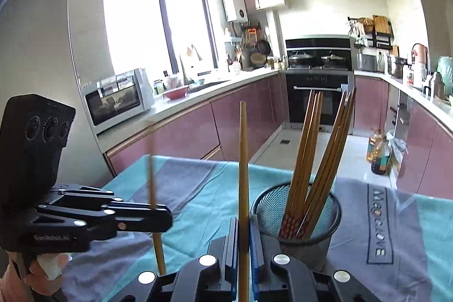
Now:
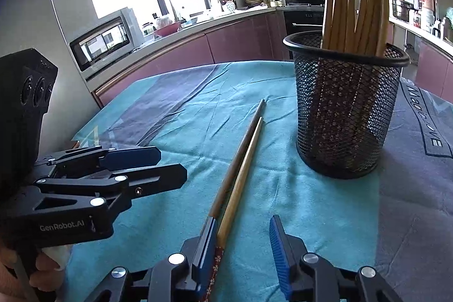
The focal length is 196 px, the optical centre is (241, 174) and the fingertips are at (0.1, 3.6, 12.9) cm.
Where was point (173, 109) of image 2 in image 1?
[177, 208]
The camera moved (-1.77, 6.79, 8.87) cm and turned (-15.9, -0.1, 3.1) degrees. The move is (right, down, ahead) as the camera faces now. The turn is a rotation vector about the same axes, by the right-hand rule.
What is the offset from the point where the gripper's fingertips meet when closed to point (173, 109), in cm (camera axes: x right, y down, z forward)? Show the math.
Same point in image 1: (177, 208)
Lens distortion: too large to triangulate
Depth ≈ 27.2 cm
Right of the camera ≈ -10.4 cm
Down from the camera ≈ -9.8 cm
From the fingertips = (right, down, depth) - fingertips = (-10.4, -9.8, 27.2) - (0.1, 3.6, 12.9) = (-10.5, -13.4, 14.3) cm
Is that point where the fingertips would close? no
